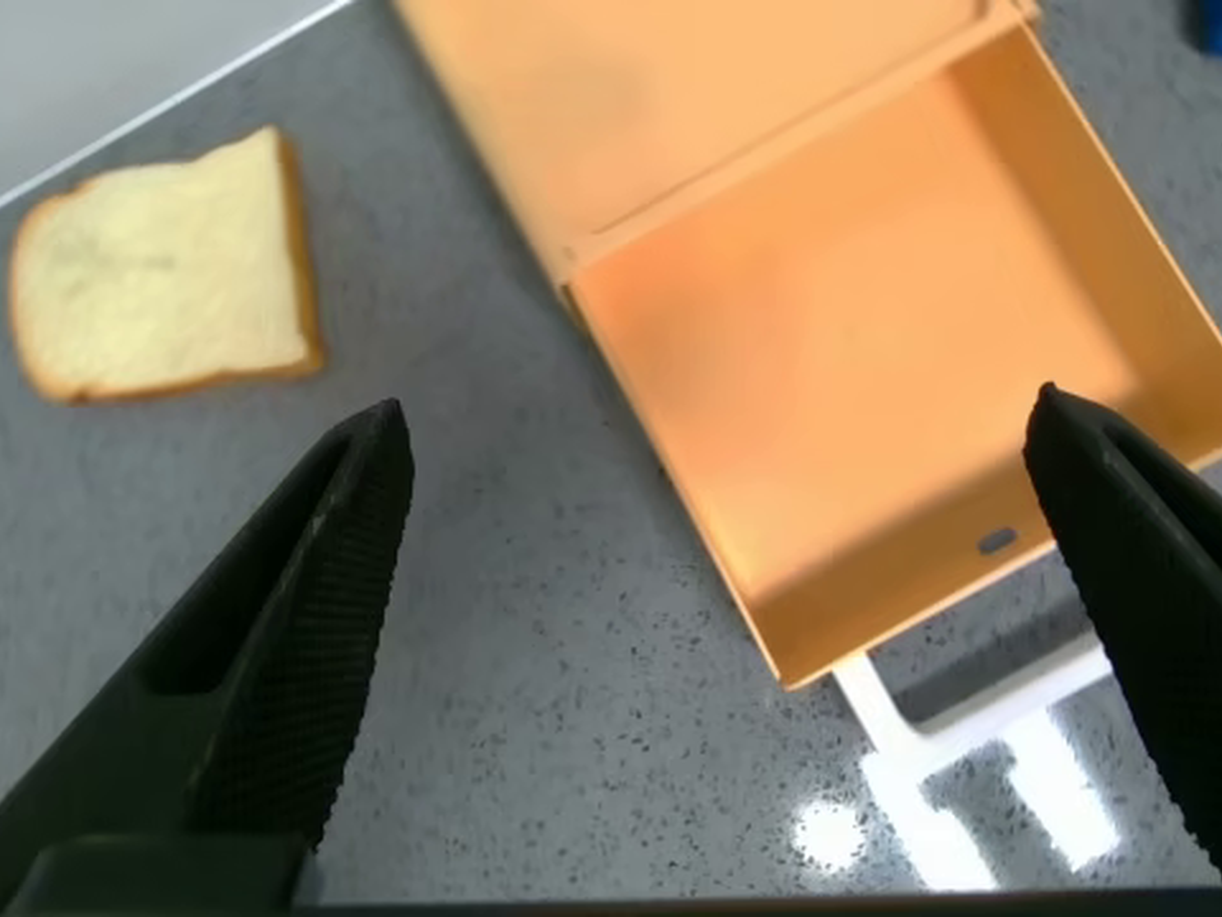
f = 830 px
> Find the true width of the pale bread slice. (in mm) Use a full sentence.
The real width of the pale bread slice is roughly 137 mm.
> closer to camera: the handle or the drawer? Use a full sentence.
Looking at the handle and the drawer, what sits nearer the lens is the handle.
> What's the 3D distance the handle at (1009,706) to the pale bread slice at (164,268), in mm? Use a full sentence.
The handle and the pale bread slice are 395 mm apart.
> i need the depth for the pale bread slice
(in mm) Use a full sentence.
Seen from the camera, the pale bread slice lies at a depth of 362 mm.
